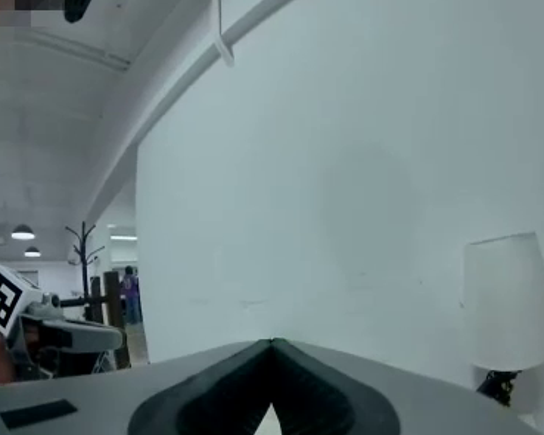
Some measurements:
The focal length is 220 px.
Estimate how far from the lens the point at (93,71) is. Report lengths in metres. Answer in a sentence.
The depth is 2.062 metres.
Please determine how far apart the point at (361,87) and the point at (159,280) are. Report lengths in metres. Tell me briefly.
1.211 metres
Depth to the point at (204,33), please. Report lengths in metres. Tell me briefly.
Close to 0.961 metres.
